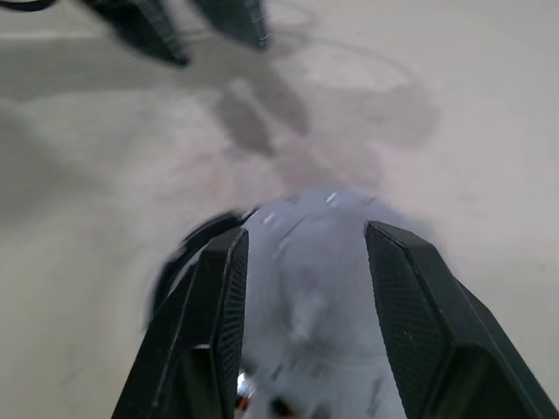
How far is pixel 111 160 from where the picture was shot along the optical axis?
0.20 m

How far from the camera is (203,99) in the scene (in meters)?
0.23

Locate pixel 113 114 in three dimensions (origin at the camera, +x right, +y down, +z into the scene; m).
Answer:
(-0.104, -0.061, 0.221)

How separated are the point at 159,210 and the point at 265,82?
125 mm

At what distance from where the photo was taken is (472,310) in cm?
6.4

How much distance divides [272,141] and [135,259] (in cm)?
10.7

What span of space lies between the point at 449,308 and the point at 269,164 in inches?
6.14

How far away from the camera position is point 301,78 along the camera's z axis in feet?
0.83

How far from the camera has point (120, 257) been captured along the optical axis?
0.17 metres

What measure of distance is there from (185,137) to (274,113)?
0.202 ft

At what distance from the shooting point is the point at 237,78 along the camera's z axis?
0.25 m

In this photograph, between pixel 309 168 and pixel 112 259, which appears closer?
pixel 112 259

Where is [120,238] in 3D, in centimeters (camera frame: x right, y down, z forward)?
(-7.7, 1.5, 17.3)

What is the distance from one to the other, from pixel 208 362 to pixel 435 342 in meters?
0.04

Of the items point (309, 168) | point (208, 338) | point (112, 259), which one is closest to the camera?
point (208, 338)

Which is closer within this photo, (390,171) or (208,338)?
(208,338)

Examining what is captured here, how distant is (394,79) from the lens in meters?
0.26

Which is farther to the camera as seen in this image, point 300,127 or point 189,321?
point 300,127

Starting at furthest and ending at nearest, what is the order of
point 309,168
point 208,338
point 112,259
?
point 309,168
point 112,259
point 208,338

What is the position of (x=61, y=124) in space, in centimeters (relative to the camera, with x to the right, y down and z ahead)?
(-13.3, -5.3, 21.3)

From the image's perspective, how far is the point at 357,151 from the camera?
0.719ft

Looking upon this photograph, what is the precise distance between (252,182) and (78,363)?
120 mm

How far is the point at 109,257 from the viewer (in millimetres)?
167
